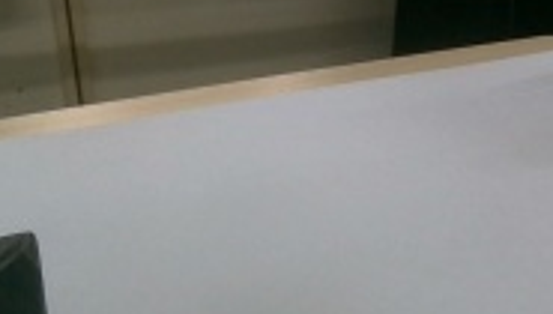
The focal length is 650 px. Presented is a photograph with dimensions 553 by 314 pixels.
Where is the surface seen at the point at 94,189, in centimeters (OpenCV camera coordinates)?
(-9.6, 1.8, 34.5)

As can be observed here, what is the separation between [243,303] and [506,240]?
13.3 cm

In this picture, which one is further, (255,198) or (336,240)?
(255,198)

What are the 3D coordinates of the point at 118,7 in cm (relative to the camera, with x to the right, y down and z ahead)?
(-36.0, -33.8, 152.4)

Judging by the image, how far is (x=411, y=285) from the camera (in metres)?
0.269

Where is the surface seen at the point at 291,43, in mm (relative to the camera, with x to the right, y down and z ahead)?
(42, -307, 1814)

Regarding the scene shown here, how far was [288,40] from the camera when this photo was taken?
1.803 metres

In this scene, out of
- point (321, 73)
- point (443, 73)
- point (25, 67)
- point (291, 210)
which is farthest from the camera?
point (25, 67)

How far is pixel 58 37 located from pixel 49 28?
0.089 ft

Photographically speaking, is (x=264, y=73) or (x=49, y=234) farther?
(x=264, y=73)

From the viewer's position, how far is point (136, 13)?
5.085 feet

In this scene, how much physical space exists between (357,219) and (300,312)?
0.081 meters

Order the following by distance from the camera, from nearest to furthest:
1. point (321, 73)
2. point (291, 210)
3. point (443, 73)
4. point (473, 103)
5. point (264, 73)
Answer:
point (291, 210) < point (473, 103) < point (443, 73) < point (321, 73) < point (264, 73)

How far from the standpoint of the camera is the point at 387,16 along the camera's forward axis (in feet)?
6.383

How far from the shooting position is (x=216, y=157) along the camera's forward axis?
384 millimetres

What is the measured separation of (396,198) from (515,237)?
6.4 centimetres

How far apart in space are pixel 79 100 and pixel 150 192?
127.7cm

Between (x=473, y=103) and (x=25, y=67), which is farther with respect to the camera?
(x=25, y=67)

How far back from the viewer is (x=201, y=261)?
0.930ft

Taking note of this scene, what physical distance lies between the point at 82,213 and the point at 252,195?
0.282 feet

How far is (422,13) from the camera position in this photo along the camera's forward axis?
5.061 ft

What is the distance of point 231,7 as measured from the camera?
1.678 metres

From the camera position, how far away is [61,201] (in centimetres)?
33.3
